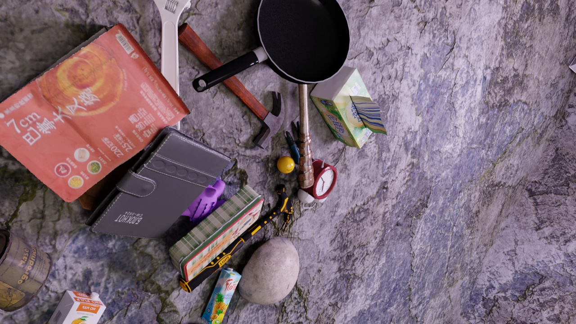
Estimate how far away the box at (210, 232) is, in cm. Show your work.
Opposite edges: (176, 269), (258, 194)
Real size: about 22.3 cm
Size in pixels = sqrt((258 - 176)^2 + (269 - 194)^2) = 111 px
Focal length: about 410 px
Depth = focal length * real size / size in pixels = 410 * 22.3 / 111 = 82.4 cm
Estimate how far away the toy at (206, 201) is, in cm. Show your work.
Opposite edges: (224, 183), (190, 221)
Real size: about 9.9 cm
Size in pixels = sqrt((224 - 190)^2 + (221 - 183)^2) = 51 px
Depth = focal length * real size / size in pixels = 410 * 9.9 / 51 = 79.6 cm
